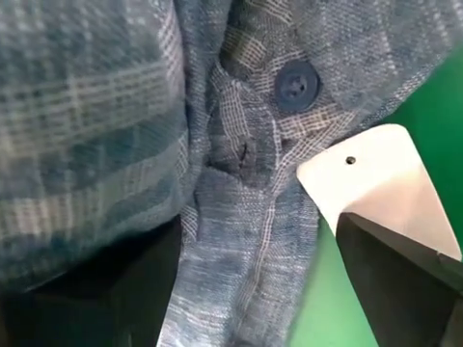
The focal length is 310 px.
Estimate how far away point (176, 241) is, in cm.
9.3
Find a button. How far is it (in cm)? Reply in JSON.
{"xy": [297, 80], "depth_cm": 8.9}
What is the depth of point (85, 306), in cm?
4.9
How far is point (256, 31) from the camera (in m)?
0.087
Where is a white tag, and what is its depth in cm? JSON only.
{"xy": [378, 187], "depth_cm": 9.6}
